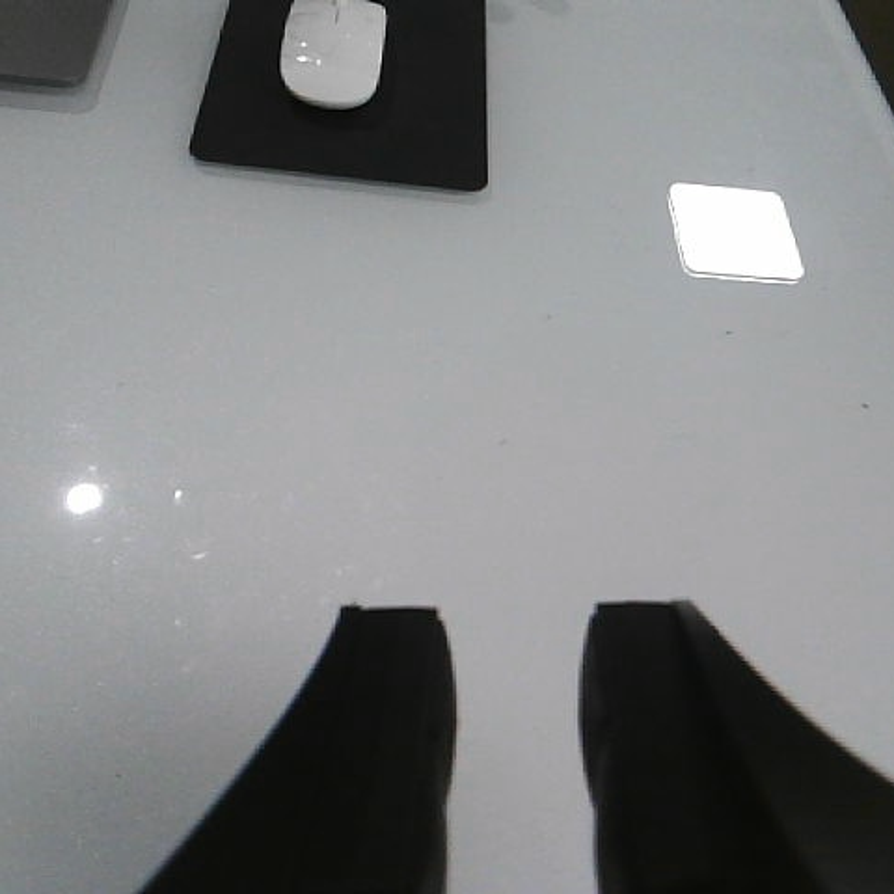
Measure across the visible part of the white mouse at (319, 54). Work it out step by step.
Real span ≈ 5.9 cm
Opposite edges: (280, 54), (382, 54)
Span in the image = 382 - 280 = 102 px
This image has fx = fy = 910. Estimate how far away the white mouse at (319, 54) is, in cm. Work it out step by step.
Distance from the camera = focal length * real span / span in the image = 910 * 5.9 / 102 = 52.6 cm
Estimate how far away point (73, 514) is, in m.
0.370
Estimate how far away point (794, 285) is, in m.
0.516
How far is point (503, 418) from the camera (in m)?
0.432
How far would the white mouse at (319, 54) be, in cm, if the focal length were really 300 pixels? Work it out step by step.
Distance from the camera = focal length * real span / span in the image = 300 * 5.9 / 102 = 17.4 cm
